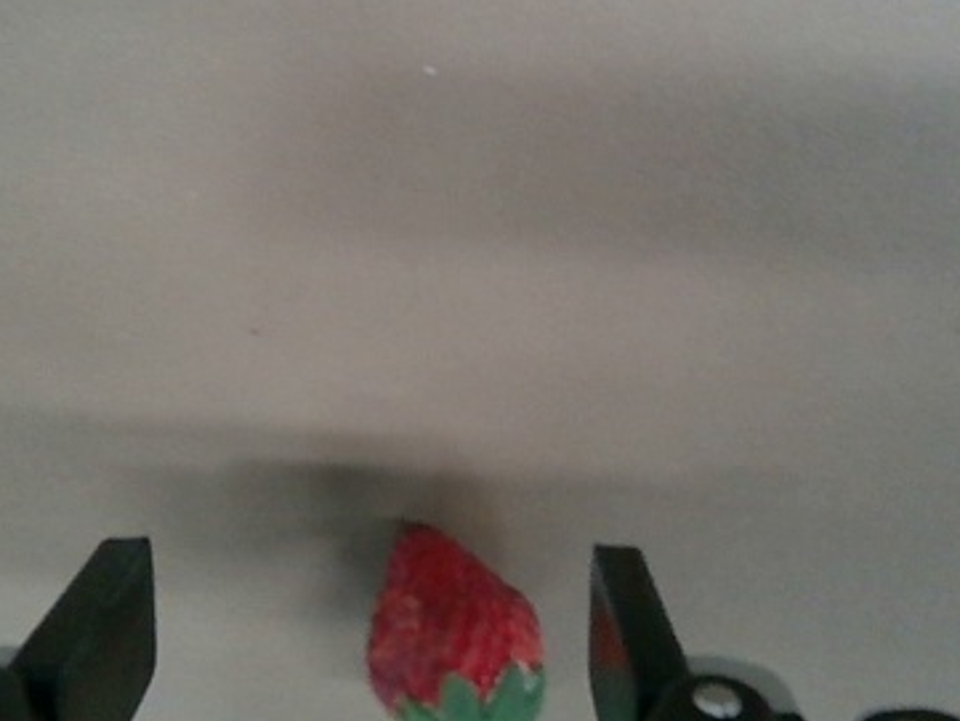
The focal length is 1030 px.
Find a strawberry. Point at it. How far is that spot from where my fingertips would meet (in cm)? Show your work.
Where the fingertips would meet: at (377, 589), depth ~ 16.4 cm
Strawberry: at (453, 642), depth ~ 17.4 cm
Forward = object depth - fingertip depth = 17.4 - 16.4 = 1.0 cm
Right of the fingertips ~ 1.2 cm
Down from the fingertips ~ 1.3 cm
Distance = sqrt(forward**2 + right**2 + down**2) = sqrt(1.0**2 + 1.2**2 + 1.3**2) = 2.0 cm
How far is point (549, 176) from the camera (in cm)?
17.9
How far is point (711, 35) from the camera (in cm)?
17.3
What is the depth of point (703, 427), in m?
0.19
